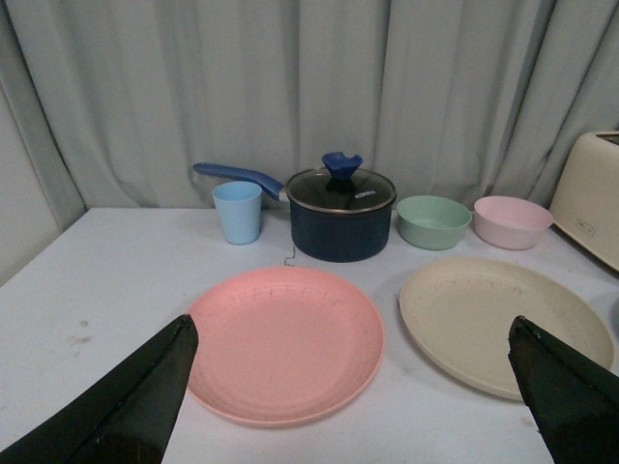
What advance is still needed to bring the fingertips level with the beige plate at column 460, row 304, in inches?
12.1in forward.
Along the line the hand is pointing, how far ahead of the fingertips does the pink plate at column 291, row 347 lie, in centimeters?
Looks like 23.5cm.
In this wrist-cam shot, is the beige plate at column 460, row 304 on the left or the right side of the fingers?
For the beige plate at column 460, row 304, it's right.
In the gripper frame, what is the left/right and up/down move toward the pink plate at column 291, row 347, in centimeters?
Shift 2.8cm to the left and 25.3cm down.
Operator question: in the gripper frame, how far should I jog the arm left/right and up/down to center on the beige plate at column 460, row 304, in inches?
Go 7.3in to the right and 9.8in down.
